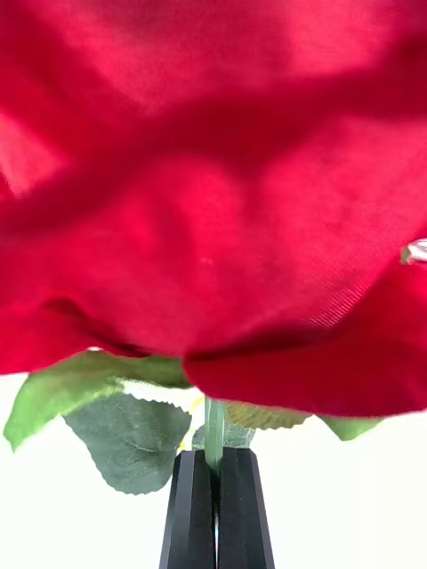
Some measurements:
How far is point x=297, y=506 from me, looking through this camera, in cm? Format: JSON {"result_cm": 36.4}
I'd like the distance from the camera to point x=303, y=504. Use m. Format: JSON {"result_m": 0.366}
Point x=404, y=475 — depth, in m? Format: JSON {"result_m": 0.391}
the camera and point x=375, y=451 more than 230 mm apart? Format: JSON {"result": true}
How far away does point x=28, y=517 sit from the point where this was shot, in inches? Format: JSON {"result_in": 11.5}
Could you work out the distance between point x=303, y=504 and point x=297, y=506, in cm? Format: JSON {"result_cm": 0.7}
